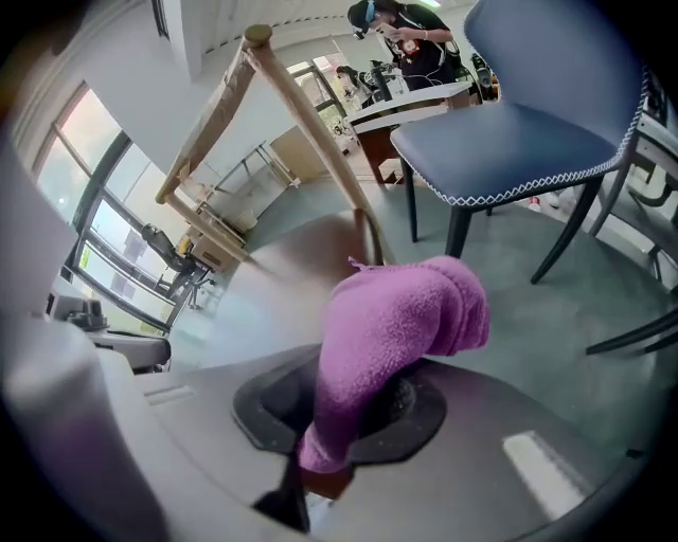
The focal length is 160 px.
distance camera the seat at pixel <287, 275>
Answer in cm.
22.5 cm
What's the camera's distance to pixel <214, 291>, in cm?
162.7 cm
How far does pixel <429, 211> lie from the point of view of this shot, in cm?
68.2 cm
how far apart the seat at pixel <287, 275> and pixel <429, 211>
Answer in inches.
28.8 in
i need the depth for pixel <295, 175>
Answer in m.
2.378 m
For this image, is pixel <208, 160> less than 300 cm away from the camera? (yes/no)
yes
